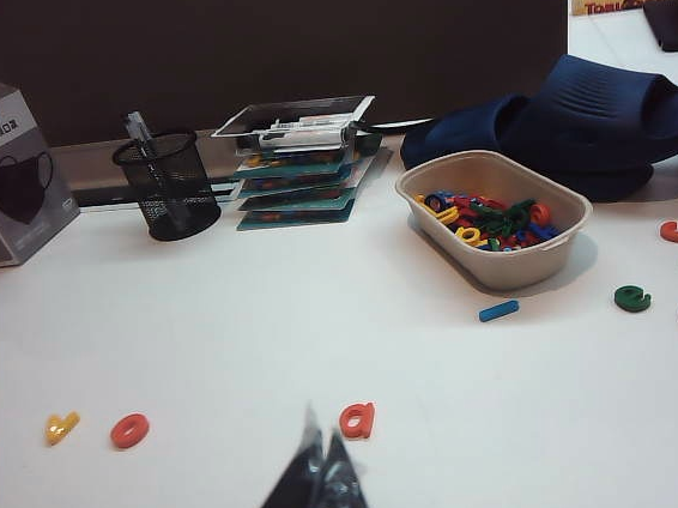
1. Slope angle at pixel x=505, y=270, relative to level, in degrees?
Roughly 73°.
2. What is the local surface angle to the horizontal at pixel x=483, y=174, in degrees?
Roughly 73°.
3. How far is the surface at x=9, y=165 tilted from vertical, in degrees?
Roughly 0°.
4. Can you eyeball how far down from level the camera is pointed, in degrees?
Roughly 32°.
